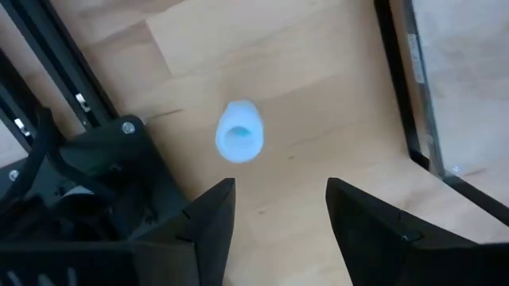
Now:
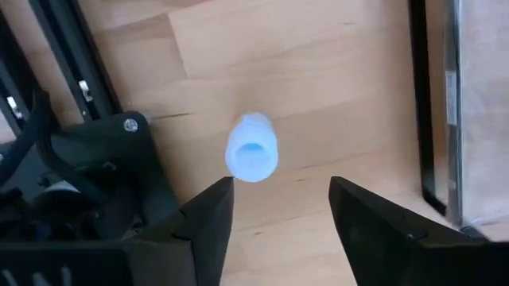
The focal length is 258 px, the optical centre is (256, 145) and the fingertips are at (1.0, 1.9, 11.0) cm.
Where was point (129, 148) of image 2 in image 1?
[130, 148]
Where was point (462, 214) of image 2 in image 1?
[443, 165]
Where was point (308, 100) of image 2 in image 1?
[289, 81]
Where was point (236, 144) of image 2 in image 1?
[224, 130]
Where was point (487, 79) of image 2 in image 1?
[447, 35]
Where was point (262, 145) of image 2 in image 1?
[247, 128]
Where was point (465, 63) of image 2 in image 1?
[424, 23]
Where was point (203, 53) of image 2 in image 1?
[184, 52]
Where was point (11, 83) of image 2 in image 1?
[15, 106]
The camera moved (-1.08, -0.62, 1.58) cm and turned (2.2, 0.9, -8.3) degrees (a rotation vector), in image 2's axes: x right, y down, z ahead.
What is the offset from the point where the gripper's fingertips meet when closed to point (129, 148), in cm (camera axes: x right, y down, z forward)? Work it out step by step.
Same point in image 1: (130, 148)
Lens distortion: small
With the camera's turn undone = (130, 148) rotated by (-2.2, -0.9, 8.3) degrees = (125, 139)
Parallax in y = 139 − 148 = -9 px, too small to triangulate
Depth by eye ≈ 19.0 cm
Right of the camera = (x − centre x) × depth / focal length = (129 − 256) × 19.0 / 258 = -9.4 cm
Down from the camera = (y − centre y) × depth / focal length = (148 − 145) × 19.0 / 258 = 0.2 cm
Offset = (right, down, depth) − fingertips = (-9.4, 0.2, 19.0) − (1.0, 1.9, 11.0) = (-10.4, -1.7, 8.0) cm
Between the fingers? no
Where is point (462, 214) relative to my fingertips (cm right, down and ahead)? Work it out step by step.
Same point in image 1: (443, 165)
Lens distortion: small
With the camera's turn undone = (443, 165) rotated by (-2.2, -0.9, 8.3) degrees = (432, 201)
Parallax in x = 432 − 462 = -30 px
Pixels from centre = 432 − 256 = 176 px
Depth = (focal length × move right − pixels from centre × move ahead) / parallax = (258 × (-1.08) − 176 × 1.58) / (-30) = (-278.64 − 278.08) / (-30) = -556.72 / (-30) = 18.6 cm
Right of the camera ≈ 15.0 cm
Down from the camera ≈ 5.0 cm
Offset = (right, down, depth) − fingertips = (15.0, 5.0, 18.6) − (1.0, 1.9, 11.0) = (14.0, 3.1, 7.6) cm
Between the fingers? no
